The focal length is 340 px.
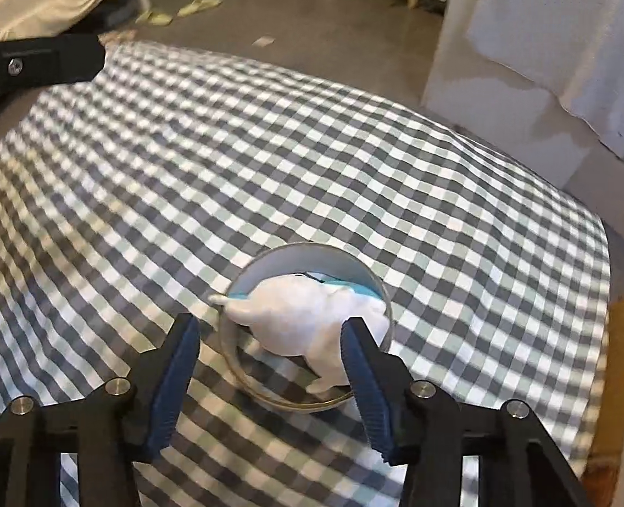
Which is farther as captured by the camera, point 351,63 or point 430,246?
point 351,63

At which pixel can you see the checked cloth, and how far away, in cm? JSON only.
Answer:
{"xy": [161, 174], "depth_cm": 21.0}

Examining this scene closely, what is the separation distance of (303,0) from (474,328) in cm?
202.5

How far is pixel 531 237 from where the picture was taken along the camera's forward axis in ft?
0.656

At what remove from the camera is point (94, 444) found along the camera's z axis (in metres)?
0.050

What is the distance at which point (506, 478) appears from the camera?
0.051 meters

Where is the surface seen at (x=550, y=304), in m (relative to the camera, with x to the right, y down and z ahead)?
(0.156, 0.035, 0.178)

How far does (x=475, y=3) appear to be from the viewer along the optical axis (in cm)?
65.0

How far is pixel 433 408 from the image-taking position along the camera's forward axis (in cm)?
7.2

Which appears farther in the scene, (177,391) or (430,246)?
(430,246)

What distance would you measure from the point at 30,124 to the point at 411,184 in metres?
0.343

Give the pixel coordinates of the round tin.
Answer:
(261, 393)

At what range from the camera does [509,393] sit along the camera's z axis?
154 millimetres

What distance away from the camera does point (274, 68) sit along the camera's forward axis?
283mm

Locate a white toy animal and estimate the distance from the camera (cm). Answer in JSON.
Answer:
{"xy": [304, 317], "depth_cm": 12.8}

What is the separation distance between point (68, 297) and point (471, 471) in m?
0.241

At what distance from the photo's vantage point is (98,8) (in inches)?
50.82

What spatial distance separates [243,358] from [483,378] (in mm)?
127

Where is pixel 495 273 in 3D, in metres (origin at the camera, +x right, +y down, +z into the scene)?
(0.113, 0.013, 0.186)

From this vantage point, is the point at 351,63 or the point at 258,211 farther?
the point at 351,63
